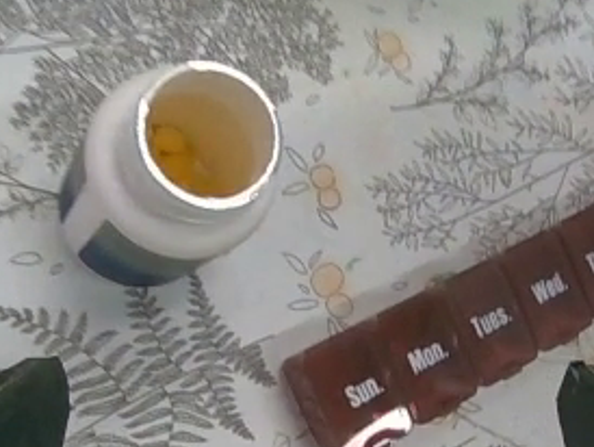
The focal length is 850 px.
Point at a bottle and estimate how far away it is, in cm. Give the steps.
Position in the image: (168, 189)
Edges: (86, 134), (263, 217)
Apparent size = √((263 - 86)² + (217 - 134)²) = 195 px
Actual size ≈ 4.8 cm
Depth = focal length × actual size / apparent size = 850 × 4.8 / 195 = 20.9 cm
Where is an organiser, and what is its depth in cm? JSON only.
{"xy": [393, 374], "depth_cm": 27.6}
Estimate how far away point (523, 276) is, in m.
0.302
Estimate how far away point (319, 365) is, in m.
0.266
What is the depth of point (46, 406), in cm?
14.0
